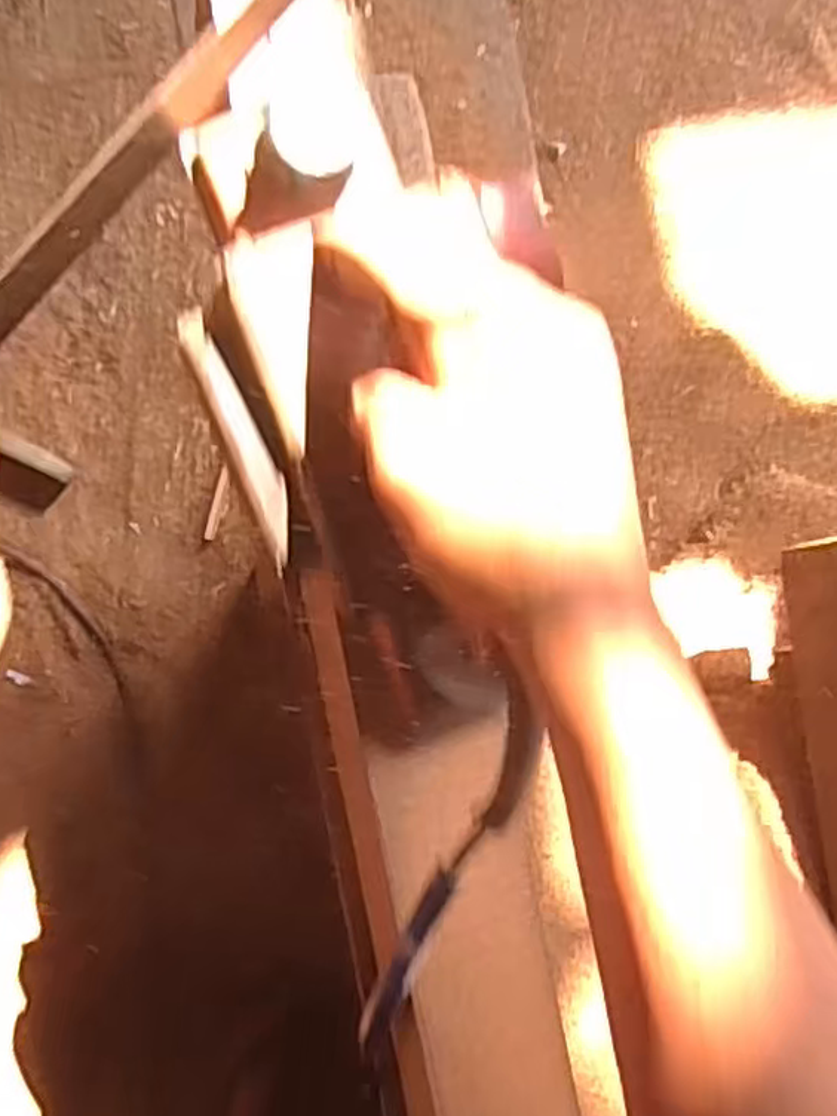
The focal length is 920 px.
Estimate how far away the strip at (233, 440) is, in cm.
35.9
